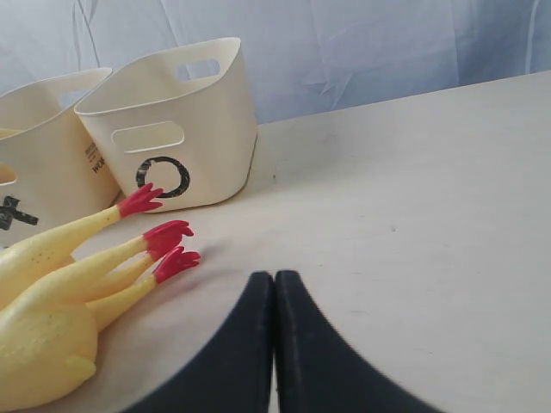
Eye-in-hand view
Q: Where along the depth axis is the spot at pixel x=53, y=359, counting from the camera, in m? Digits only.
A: 0.287
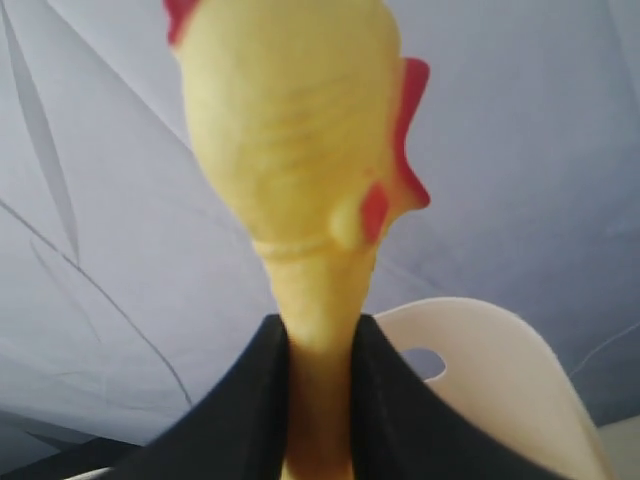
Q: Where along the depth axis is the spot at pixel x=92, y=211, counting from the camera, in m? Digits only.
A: 0.364
